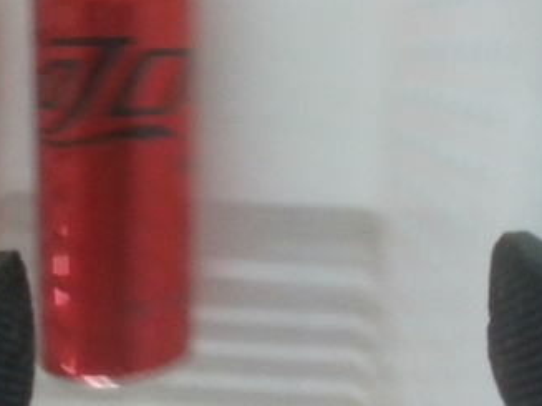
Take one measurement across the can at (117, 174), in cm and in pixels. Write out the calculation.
Real span ≈ 4.9 cm
Opposite edges: (37, 174), (191, 174)
Span in the image = 191 − 37 = 154 px
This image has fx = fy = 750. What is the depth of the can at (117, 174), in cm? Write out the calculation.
Depth = focal length × real span / span in the image = 750 × 4.9 / 154 = 23.9 cm
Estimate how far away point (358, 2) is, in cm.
29.5
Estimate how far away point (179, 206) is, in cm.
24.8
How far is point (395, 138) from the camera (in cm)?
29.8
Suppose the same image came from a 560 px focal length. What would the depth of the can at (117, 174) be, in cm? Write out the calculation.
Depth = focal length × real span / span in the image = 560 × 4.9 / 154 = 17.8 cm
